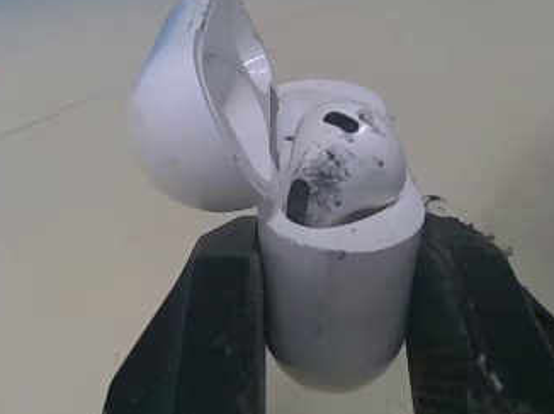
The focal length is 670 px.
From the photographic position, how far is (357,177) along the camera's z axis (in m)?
0.076

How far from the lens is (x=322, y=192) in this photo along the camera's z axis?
0.076 m

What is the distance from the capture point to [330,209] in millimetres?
76

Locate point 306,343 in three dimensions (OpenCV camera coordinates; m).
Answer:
(0.004, 0.016, 0.081)

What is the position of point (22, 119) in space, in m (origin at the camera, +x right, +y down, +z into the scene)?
(-0.127, -0.044, 0.335)

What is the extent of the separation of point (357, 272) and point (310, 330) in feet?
0.033

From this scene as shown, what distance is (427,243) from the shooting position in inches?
3.03

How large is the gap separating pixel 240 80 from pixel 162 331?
3.6 centimetres

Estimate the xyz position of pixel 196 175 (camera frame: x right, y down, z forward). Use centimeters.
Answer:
(-0.9, -0.4, 7.8)

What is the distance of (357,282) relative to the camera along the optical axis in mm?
75

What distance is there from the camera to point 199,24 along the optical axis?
0.260 ft

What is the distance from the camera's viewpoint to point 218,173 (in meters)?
0.077

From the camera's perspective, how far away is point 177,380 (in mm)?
65

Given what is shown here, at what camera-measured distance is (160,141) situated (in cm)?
7.7

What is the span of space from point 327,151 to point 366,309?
0.019 meters

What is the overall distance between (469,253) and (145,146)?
0.128 ft
